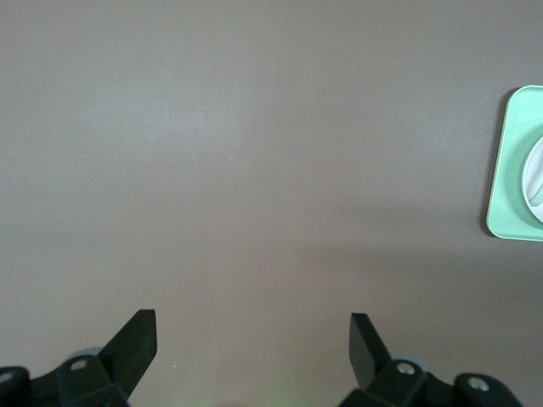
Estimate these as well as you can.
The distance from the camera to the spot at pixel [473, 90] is 57 cm.
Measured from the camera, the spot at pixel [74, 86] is 58 cm away.
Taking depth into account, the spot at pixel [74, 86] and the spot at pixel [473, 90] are 71 cm apart.
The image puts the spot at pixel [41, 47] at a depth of 58 cm.
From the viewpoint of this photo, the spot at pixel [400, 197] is 60 cm away.
